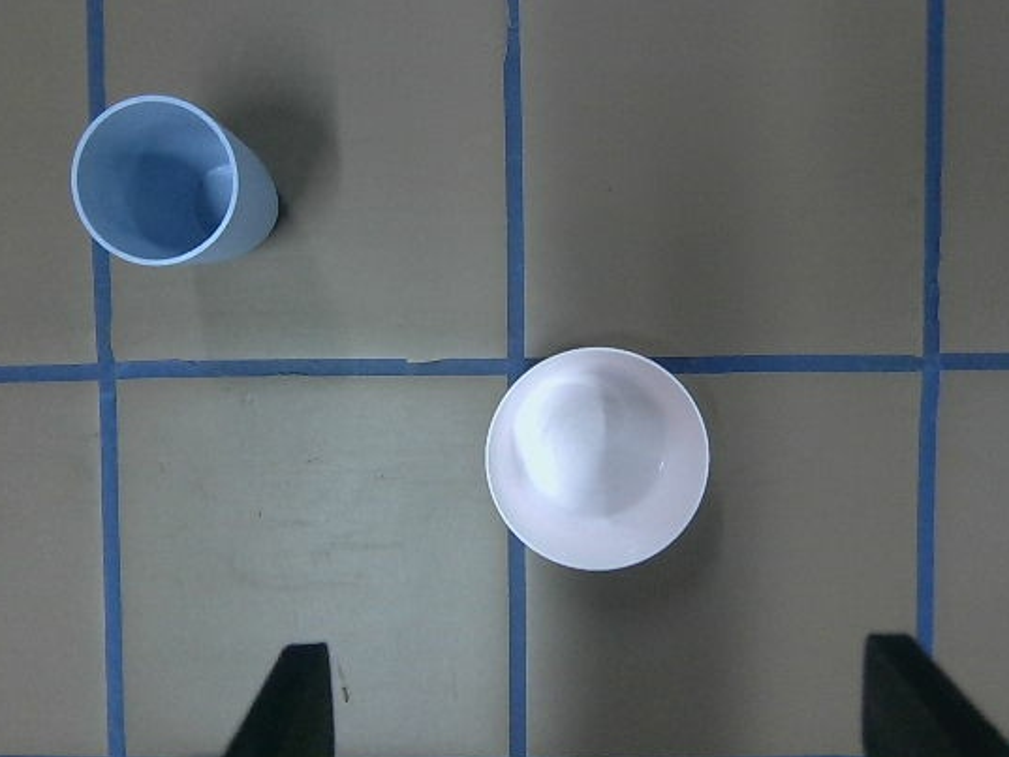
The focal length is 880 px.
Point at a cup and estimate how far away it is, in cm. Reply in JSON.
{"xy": [170, 190], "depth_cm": 49.1}
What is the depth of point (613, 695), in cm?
51.9
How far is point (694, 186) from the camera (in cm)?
49.9
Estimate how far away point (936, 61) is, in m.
0.491
